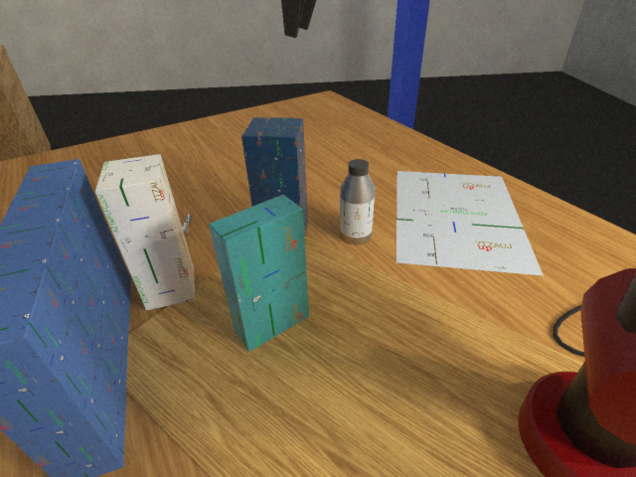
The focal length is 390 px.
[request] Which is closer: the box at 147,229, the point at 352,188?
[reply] The box at 147,229
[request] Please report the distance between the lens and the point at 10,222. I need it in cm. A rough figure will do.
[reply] Approximately 36 centimeters
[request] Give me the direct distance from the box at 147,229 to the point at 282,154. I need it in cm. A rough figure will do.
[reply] Approximately 20 centimeters
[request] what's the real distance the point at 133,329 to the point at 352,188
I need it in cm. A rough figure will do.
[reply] Approximately 35 centimeters
